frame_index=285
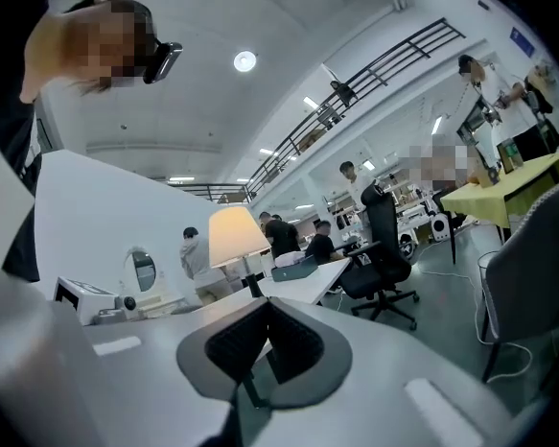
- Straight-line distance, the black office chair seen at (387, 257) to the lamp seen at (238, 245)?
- Approx. 117 cm.
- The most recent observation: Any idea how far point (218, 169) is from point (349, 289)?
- Approx. 721 cm.
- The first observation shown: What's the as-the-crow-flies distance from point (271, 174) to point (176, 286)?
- Approx. 402 cm.
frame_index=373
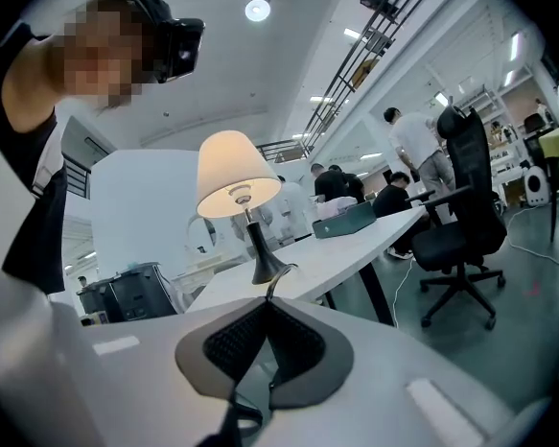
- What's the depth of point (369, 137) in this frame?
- Approx. 347 cm.
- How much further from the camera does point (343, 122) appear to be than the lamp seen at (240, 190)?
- Approx. 240 cm.
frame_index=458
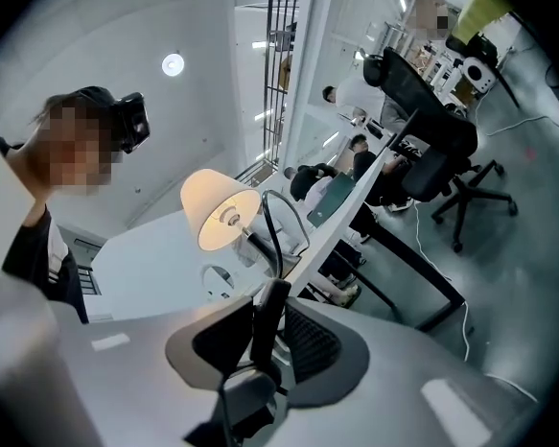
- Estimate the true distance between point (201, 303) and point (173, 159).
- Approx. 519 cm.
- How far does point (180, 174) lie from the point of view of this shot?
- Approx. 511 cm.
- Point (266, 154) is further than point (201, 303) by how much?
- Approx. 310 cm.
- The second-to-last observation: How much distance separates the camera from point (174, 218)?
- Approx. 198 cm.
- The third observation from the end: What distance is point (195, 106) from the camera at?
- Approx. 355 cm.
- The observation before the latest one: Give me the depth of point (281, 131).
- Approx. 570 cm.
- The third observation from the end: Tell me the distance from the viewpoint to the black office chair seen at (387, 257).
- Approx. 100 cm.
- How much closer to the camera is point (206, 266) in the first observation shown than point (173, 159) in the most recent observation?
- 316 cm.
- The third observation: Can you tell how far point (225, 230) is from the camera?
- Approx. 43 cm.
